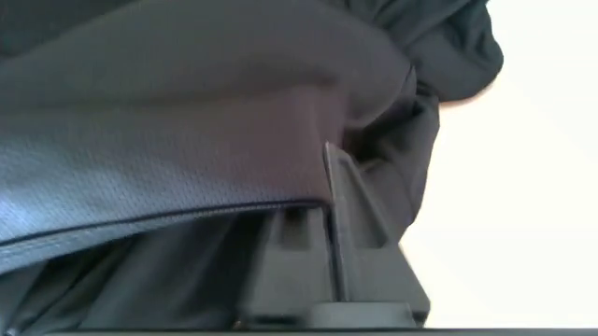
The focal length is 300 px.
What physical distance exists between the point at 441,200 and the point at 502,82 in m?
0.133

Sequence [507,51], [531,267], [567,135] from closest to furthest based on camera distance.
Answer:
[531,267], [567,135], [507,51]

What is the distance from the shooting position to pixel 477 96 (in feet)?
0.919

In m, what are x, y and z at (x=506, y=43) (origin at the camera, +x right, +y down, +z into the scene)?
(0.191, -0.114, 0.275)

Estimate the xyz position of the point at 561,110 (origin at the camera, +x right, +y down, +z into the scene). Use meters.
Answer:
(0.205, -0.045, 0.234)

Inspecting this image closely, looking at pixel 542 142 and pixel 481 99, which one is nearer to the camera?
pixel 542 142

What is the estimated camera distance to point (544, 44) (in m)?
0.257

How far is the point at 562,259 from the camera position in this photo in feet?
0.599

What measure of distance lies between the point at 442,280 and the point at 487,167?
99 mm

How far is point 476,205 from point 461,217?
15 mm

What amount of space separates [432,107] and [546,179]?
0.098 m

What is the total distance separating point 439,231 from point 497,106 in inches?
5.13

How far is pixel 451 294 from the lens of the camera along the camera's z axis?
188 millimetres

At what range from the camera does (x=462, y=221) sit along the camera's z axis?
0.216 m

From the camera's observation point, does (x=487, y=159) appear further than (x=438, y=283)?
Yes

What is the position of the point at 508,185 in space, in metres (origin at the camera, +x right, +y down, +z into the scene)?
(0.156, 0.013, 0.222)

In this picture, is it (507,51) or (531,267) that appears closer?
(531,267)

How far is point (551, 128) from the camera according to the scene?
9.11 inches

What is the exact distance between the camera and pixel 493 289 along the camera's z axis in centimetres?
18.4

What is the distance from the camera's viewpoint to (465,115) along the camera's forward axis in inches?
10.67

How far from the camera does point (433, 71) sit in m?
0.282

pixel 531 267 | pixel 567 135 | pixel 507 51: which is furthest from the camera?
pixel 507 51

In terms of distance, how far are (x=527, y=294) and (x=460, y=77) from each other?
0.197 meters
